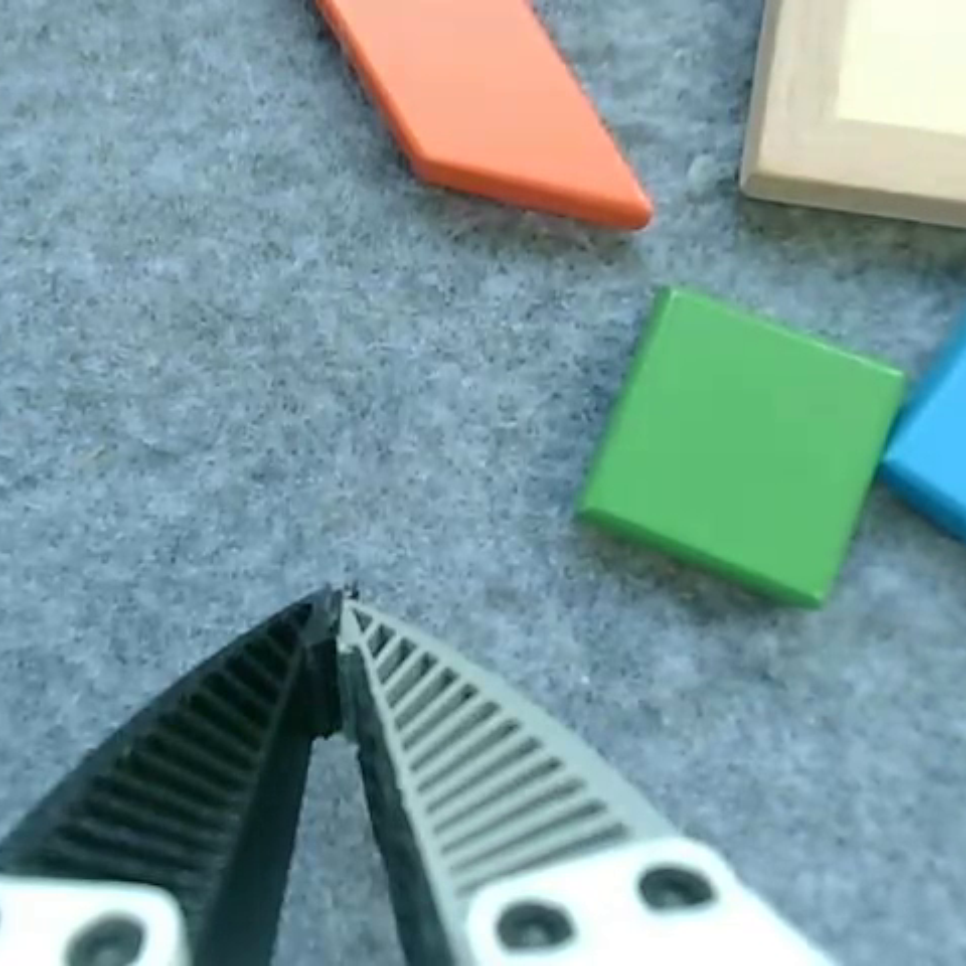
Is the green square more than 0.07 m in width? (yes/no)
Answer: no
Report the depth value at the orange parallelogram. (in meters) A rough figure will do.
Answer: 0.13 m
